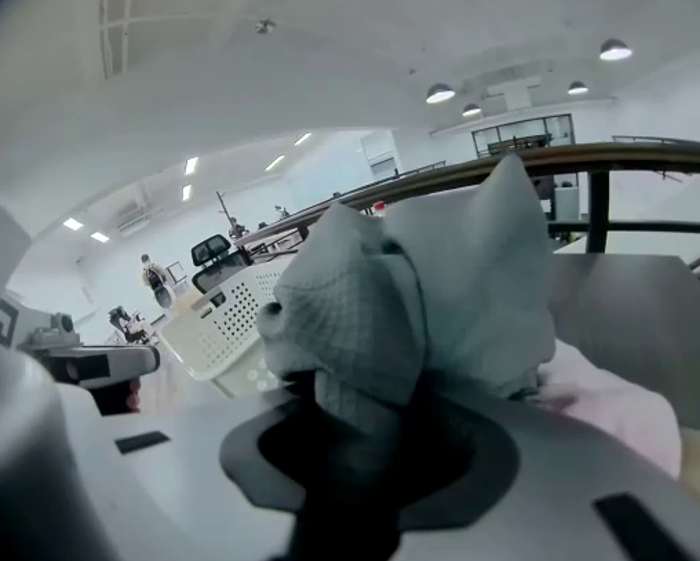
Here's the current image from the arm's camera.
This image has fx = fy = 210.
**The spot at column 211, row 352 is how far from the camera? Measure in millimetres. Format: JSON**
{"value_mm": 416}

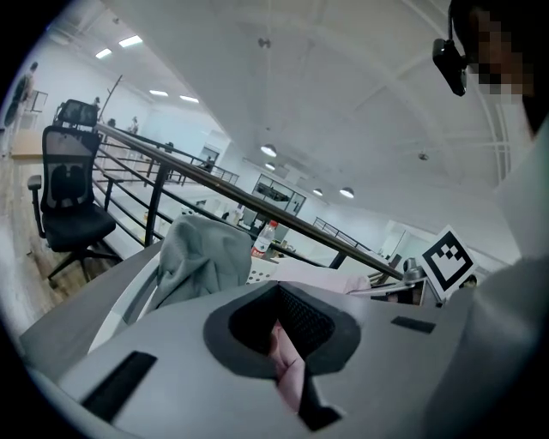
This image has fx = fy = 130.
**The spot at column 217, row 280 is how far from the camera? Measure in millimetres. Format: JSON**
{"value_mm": 174}

